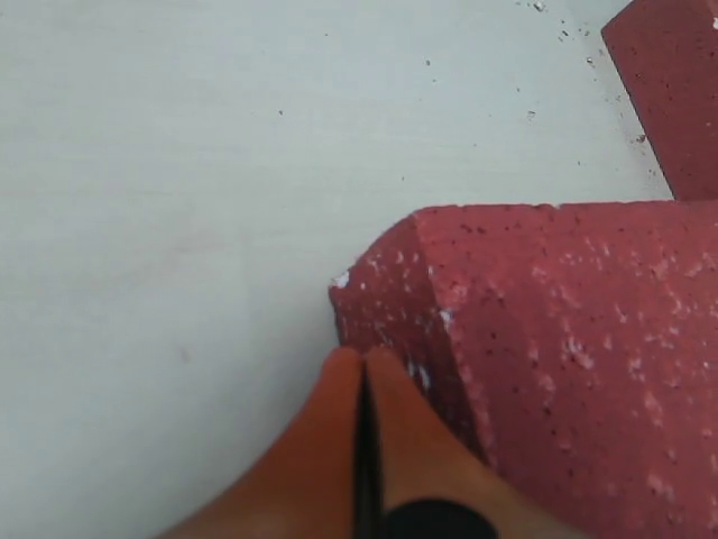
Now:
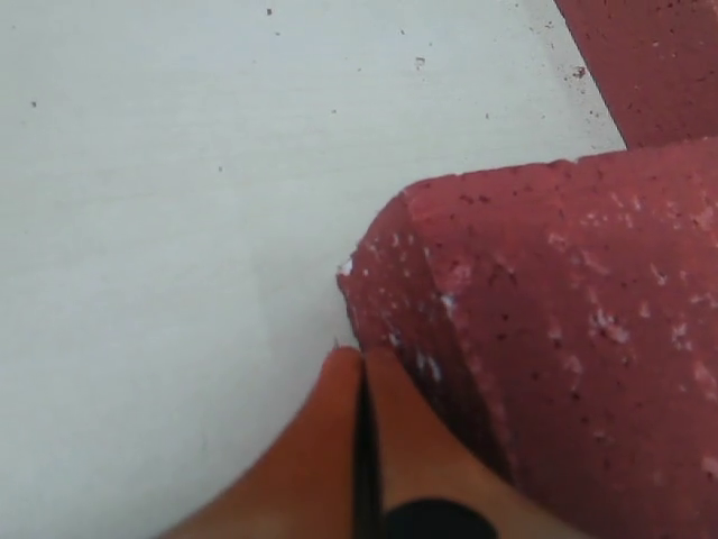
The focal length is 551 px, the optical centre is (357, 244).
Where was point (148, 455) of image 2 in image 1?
hidden
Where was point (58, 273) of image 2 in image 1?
[301, 240]
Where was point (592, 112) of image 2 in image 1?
[651, 171]
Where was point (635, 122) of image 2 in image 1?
[685, 183]
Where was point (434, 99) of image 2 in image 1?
[541, 145]
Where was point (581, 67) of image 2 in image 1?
[642, 135]
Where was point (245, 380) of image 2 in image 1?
hidden
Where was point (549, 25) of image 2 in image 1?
[618, 98]
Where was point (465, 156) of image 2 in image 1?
[563, 192]
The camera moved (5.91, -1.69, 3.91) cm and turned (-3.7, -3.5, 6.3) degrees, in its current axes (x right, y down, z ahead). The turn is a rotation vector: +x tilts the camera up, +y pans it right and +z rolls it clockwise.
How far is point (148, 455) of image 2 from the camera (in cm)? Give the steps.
Same point in image 1: hidden, so can't triangulate
Depth by eye ~ 11.6 cm
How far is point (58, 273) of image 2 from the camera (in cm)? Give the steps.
Same point in image 1: (301, 240)
Lens distortion: small
With the camera's turn undone = (301, 240) rotated by (3.7, 3.5, -6.3) degrees = (333, 209)
Parallax in x = 333 - 58 = 275 px
Pixels from centre = 333 - 357 = -24 px
Depth = (focal length * move right - pixels from centre * move ahead) / parallax = (551 * 5.91 - (-24) * 3.91) / 275 = (3256.41 - (-93.84)) / 275 = 3350.25 / 275 = 12.2 cm
